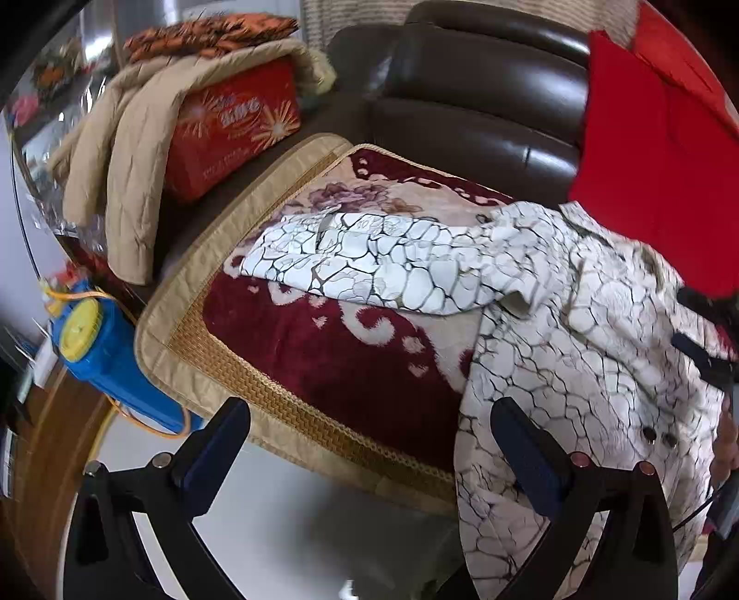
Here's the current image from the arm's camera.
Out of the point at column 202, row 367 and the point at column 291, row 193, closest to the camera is the point at column 202, row 367.
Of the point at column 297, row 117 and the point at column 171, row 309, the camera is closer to the point at column 171, row 309.
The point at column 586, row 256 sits 11 inches from the camera.
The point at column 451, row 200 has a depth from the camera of 17 inches.
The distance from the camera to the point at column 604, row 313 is 9 inches.
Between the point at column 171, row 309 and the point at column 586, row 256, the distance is 22 inches.
